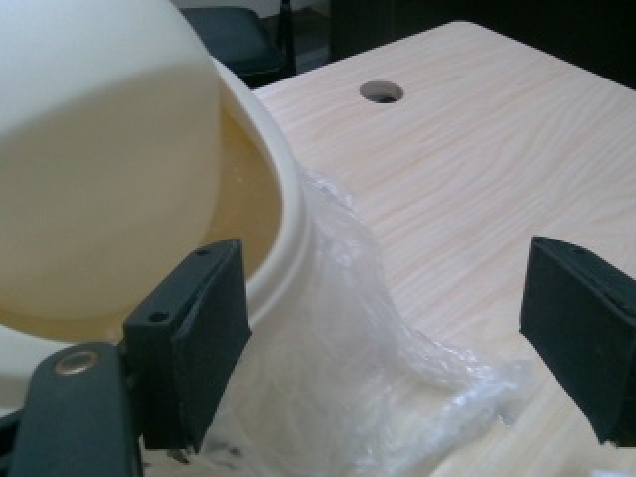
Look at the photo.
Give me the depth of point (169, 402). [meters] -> 0.069 m.
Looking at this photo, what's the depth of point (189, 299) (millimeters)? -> 75 mm.
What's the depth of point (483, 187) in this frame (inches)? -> 14.5 in.
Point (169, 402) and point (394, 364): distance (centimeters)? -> 20.1 cm.
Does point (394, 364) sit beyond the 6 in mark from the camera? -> Yes.
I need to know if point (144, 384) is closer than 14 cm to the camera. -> Yes.
